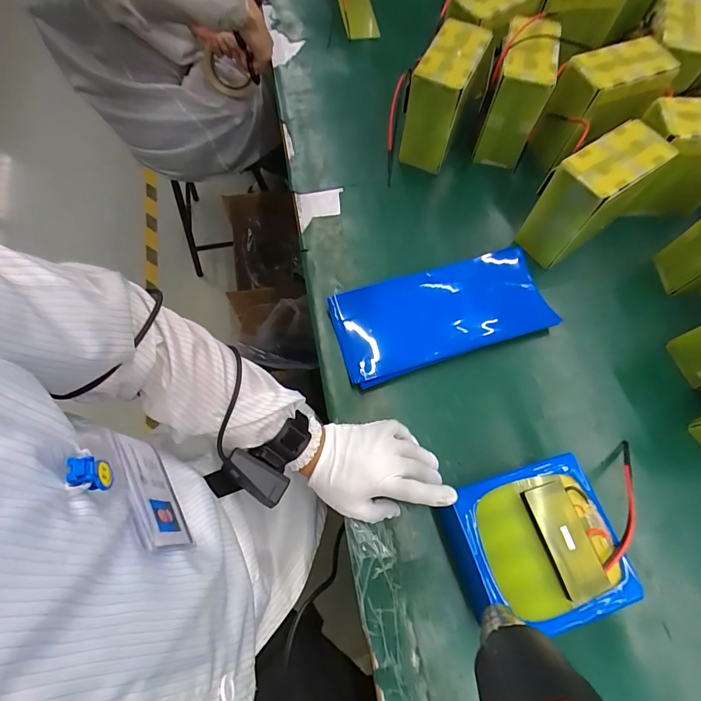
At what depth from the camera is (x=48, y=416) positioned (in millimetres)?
222

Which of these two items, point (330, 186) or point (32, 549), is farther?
point (330, 186)

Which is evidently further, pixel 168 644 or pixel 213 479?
pixel 213 479

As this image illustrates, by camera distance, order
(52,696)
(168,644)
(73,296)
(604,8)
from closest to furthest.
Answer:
1. (52,696)
2. (168,644)
3. (73,296)
4. (604,8)

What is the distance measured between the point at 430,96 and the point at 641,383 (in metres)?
0.493

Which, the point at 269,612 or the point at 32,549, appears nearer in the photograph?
the point at 32,549

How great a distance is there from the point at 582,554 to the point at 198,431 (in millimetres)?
383

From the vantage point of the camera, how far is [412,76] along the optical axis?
526mm

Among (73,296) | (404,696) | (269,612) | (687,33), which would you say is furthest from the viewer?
(687,33)

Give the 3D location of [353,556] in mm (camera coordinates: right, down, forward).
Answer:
(4, 230, 433)

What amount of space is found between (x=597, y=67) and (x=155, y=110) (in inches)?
31.68

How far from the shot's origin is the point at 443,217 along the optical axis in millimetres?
679

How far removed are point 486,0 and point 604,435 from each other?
666 mm

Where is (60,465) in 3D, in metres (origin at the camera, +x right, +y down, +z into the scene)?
(-0.163, 0.064, 0.218)

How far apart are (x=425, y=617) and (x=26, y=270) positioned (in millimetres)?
471

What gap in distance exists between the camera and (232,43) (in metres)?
0.721

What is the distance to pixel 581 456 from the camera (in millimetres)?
486

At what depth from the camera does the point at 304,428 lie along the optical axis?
17.00 inches

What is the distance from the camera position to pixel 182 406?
1.163ft

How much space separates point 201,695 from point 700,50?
97.5cm

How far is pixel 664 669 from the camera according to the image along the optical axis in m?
0.384

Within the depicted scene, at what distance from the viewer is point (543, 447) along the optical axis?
1.576 feet

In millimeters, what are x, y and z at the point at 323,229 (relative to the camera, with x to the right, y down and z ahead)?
(-41, -183, 588)
